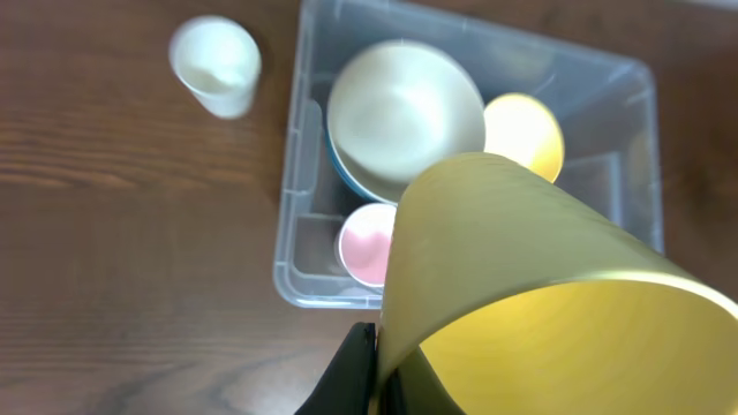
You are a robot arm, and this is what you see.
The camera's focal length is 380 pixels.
Which of the two, pixel (353, 130) or pixel (640, 377), is further from the camera?
Pixel (353, 130) is the farther one.

Depth-wise, which is further back, pixel (311, 278) or pixel (345, 376)?
Looks like pixel (311, 278).

How much farther into the scene does pixel (633, 225) lie than pixel (406, 383)? I need it in millimetres.
Something like 339 millimetres.

Work out how far pixel (399, 384) is from the camera's viewpoint. I need it in millimetres.
About 63 millimetres from the camera.

Judging from the image, how far is pixel (353, 130) from pixel (399, 384)? I need it in millimetres.
I get 364 millimetres.

Between pixel (311, 278) and pixel (633, 225), how far is it? I need it in millimetres.
Approximately 356 millimetres.

